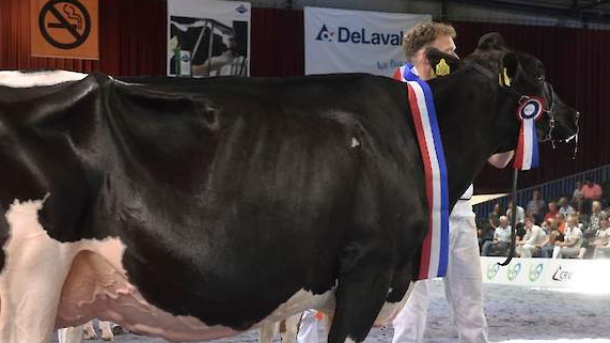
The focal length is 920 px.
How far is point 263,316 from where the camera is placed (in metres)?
3.50

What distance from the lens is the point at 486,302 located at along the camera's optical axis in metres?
13.4

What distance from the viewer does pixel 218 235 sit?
3.38 meters

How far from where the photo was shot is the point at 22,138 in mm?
3314

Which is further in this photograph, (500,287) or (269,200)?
(500,287)

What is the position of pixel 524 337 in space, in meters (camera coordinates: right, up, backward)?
(2.16, -1.63, -9.07)

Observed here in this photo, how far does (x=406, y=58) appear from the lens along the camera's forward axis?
4.96 metres

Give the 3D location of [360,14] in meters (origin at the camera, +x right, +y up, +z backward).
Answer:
(1.38, 3.91, -23.20)

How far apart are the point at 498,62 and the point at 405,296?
116 centimetres

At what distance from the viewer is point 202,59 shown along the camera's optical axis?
74.5 feet

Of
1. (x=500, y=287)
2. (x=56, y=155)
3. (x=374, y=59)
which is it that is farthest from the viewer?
(x=374, y=59)

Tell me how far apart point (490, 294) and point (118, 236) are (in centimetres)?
1274

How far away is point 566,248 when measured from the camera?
740 inches

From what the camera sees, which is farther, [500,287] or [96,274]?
[500,287]

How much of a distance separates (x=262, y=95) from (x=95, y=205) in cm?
82

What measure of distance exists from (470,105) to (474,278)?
896 millimetres

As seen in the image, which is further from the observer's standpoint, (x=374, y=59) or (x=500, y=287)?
(x=374, y=59)

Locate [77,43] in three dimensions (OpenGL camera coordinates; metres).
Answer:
(-5.52, 3.11, -22.25)

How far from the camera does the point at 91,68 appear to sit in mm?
23837

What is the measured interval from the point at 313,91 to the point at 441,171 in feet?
2.08

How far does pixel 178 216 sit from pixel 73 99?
22.8 inches

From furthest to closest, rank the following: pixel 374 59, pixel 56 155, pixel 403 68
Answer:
1. pixel 374 59
2. pixel 403 68
3. pixel 56 155

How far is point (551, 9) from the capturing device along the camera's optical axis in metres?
27.5
